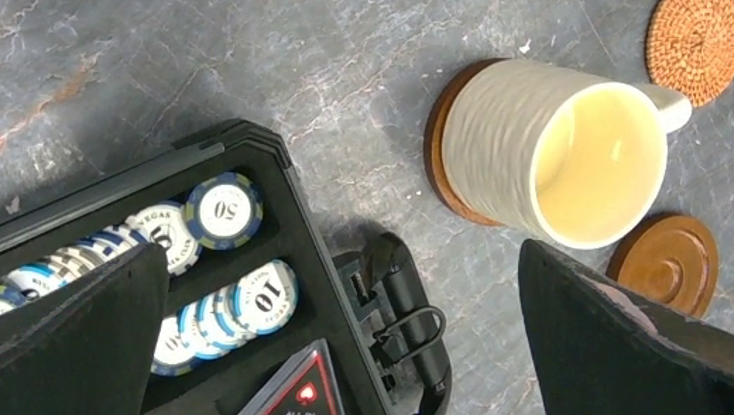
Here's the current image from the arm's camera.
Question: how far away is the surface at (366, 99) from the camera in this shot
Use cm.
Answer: around 36.2 centimetres

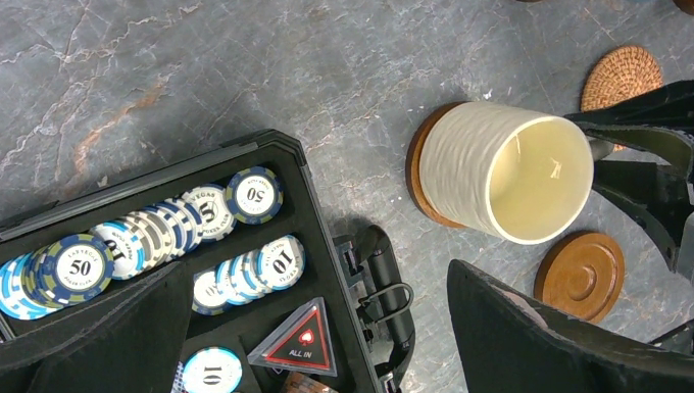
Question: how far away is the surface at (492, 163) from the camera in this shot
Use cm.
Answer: around 29.3 centimetres

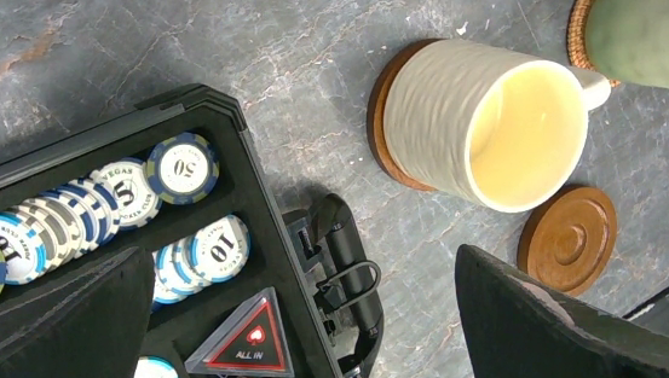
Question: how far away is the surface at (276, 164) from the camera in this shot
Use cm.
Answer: around 34.5 centimetres

